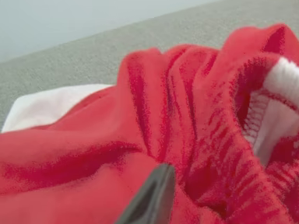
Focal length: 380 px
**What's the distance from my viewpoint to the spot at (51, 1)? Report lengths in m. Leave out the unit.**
0.492

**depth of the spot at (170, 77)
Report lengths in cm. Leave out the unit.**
15.6

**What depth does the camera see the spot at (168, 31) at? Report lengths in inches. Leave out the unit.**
13.7

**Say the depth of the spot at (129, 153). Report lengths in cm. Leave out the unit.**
13.8

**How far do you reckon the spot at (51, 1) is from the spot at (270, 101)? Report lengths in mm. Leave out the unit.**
415

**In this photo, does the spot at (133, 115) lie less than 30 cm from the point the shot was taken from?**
Yes

